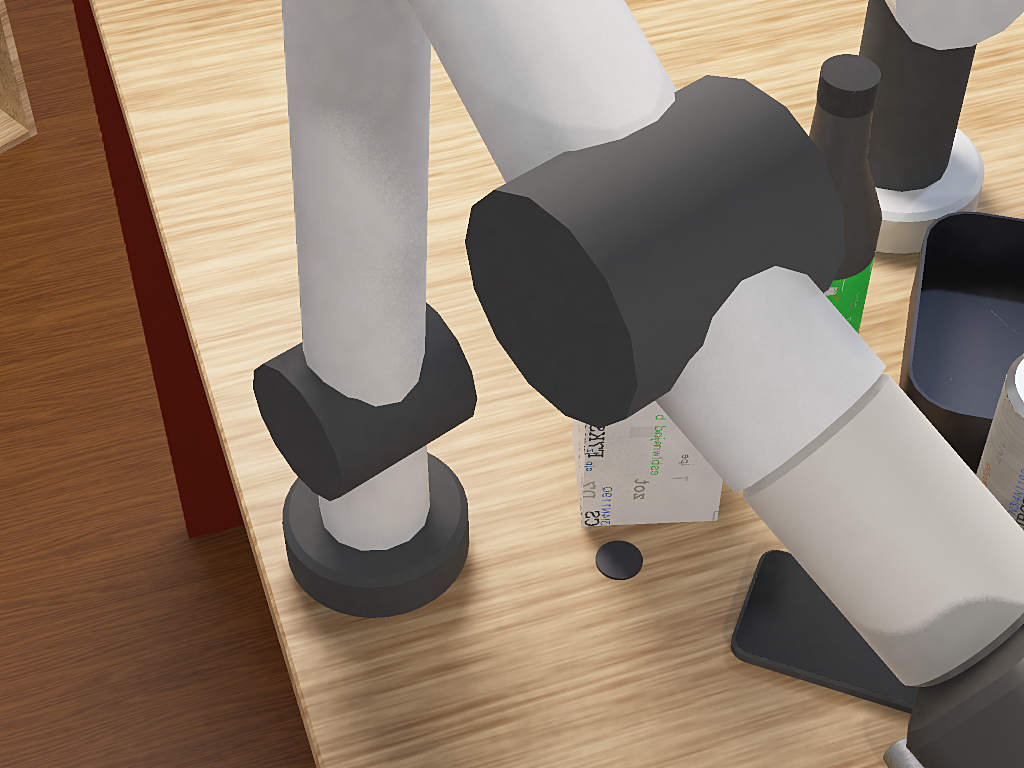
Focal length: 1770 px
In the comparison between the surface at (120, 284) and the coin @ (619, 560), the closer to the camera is the coin @ (619, 560).
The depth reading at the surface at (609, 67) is 51.5 centimeters.
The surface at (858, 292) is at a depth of 96.9 centimeters.
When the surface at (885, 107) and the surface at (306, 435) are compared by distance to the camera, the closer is the surface at (306, 435).
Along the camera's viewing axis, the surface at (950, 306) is 109.7 centimeters out.
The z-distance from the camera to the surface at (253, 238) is 114.3 centimeters.
